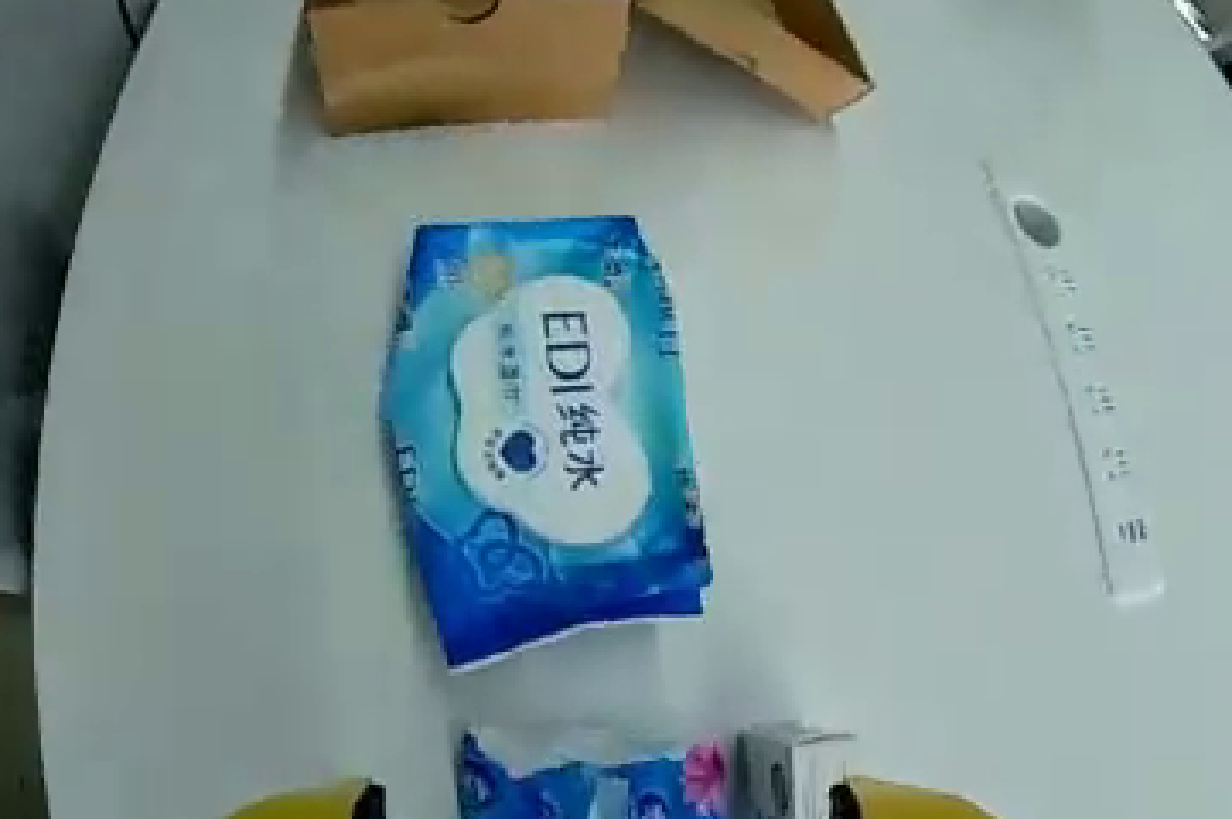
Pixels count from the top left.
Is the blue wipes pack located at (x=530, y=377) more than 6.2 cm wide, edge to edge? Return a boolean. Answer: true
Which one is more distant from the lens: the small white carton or the blue wipes pack located at (x=530, y=377)? Answer: the blue wipes pack
